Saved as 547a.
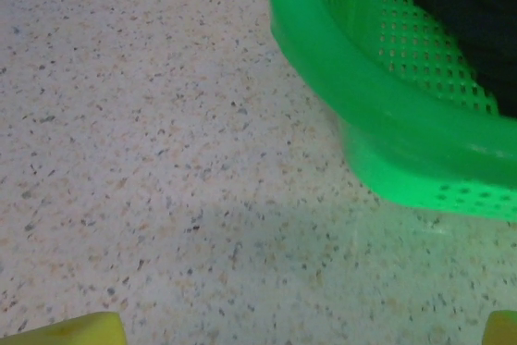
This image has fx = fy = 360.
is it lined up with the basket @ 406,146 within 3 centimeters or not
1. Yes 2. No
2.
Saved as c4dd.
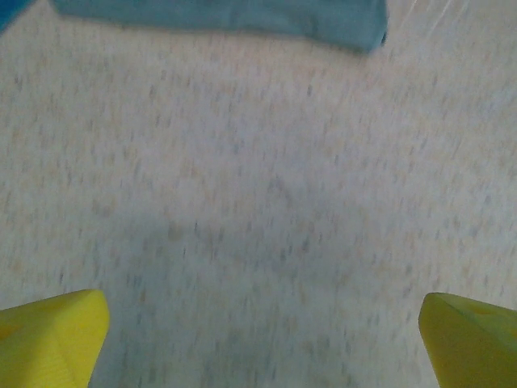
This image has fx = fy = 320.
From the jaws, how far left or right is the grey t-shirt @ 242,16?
left: 1.7 centimeters
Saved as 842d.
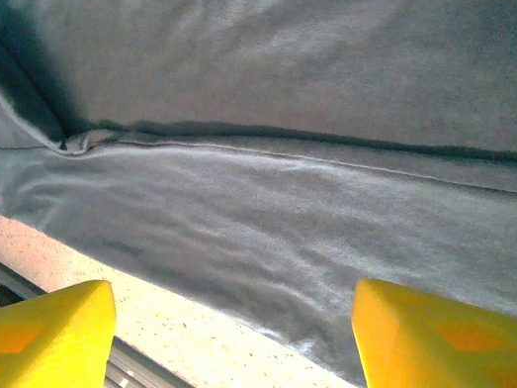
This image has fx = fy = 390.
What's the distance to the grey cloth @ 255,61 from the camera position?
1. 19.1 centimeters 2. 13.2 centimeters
1.
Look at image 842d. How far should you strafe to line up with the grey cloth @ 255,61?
right: 1.2 centimeters
